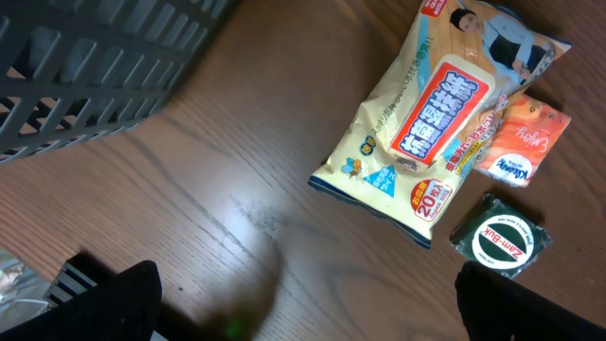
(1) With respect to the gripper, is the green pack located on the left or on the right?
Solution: Pretty sure it's right.
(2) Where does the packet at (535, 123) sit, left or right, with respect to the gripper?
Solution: Confirmed: right.
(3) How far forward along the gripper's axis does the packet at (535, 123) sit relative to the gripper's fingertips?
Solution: 18.5 centimetres ahead.
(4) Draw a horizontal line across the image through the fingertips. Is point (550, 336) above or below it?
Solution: In the image, point (550, 336) is below the fingertips.
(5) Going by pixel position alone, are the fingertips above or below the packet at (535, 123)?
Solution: In the image, the fingertips are below the packet at (535, 123).
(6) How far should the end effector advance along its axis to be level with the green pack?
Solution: Approximately 16.1 centimetres.
